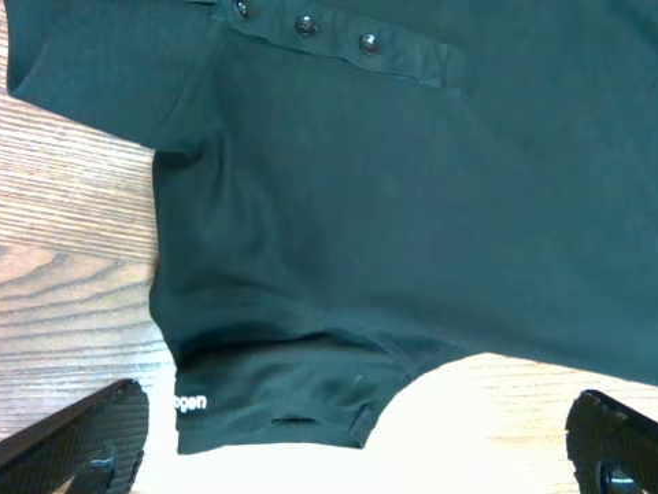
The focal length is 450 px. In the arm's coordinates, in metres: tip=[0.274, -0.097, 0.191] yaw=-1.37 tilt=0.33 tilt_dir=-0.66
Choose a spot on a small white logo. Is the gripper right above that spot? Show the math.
Small white logo: at (184, 402)
Where the gripper would land: (280, 229)
Offset right in the image ≈ -0.063 m
Offset up in the image ≈ -0.100 m
Image right, in the arm's axes = (cos(yaw), sin(yaw)) = (cos(-1.37), sin(-1.37)) = (0.199, -0.980)
Image up, in the arm's axes = (-sin(yaw), cos(yaw)) = (0.980, 0.199)
Move = offset right · image right + offset up · image up = -0.063 · (0.199, -0.980) + (-0.100) · (0.980, 0.199) = (-0.111, 0.042) m
Goal = tip + move = (0.274, -0.097) + (-0.111, 0.042) = (0.163, -0.055) m
Distance to move = √((-0.111)² + 0.042²) = 0.119 m
Lined up (within 0.02 m)? 0.119 ≥ 0.02, so no
